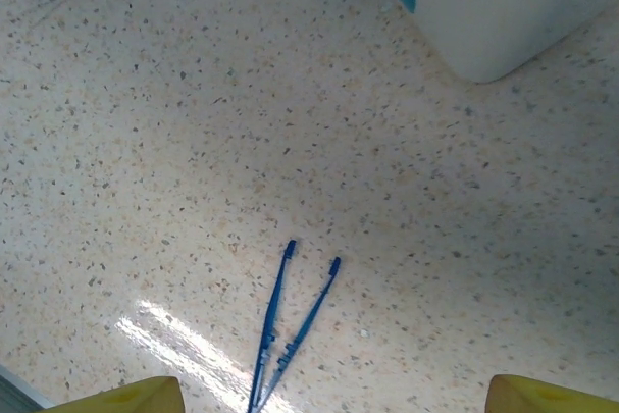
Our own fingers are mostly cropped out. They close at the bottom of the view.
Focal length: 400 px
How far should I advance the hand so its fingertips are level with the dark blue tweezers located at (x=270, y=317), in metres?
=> 0.099
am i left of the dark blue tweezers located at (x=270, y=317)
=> no
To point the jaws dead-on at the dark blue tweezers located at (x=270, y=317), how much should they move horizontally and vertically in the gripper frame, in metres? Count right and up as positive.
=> [-0.031, -0.049]
